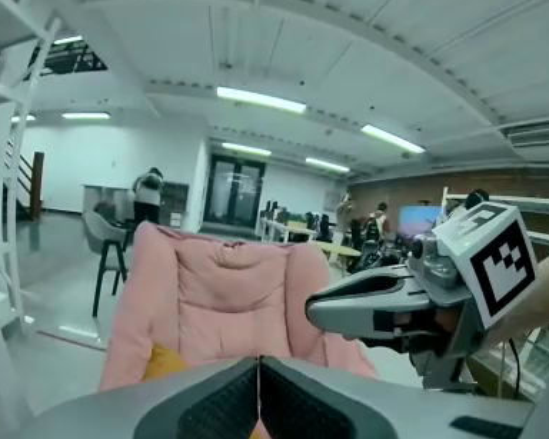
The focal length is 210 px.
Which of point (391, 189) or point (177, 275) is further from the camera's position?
point (391, 189)

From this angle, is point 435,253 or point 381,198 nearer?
point 435,253

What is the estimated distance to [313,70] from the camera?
2619 mm

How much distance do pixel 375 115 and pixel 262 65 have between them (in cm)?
198.6

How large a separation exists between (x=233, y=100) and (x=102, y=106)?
3224 mm

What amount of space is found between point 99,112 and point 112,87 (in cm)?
80.8

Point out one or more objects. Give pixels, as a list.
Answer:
- cushion [163,362]

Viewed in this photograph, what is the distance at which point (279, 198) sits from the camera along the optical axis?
5.026m

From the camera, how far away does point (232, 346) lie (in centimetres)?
56.2

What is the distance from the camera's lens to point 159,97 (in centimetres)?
351.0

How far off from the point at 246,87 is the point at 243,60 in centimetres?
68.7

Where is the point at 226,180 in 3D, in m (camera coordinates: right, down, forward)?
(-1.110, -0.920, 4.992)

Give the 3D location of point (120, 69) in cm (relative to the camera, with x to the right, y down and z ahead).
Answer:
(-206.1, -217.5, 232.6)

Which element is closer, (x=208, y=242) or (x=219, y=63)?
(x=208, y=242)

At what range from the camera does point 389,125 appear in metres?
3.563

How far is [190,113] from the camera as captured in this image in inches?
169.73

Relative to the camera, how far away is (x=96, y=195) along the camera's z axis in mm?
3704

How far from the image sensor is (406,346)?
164mm
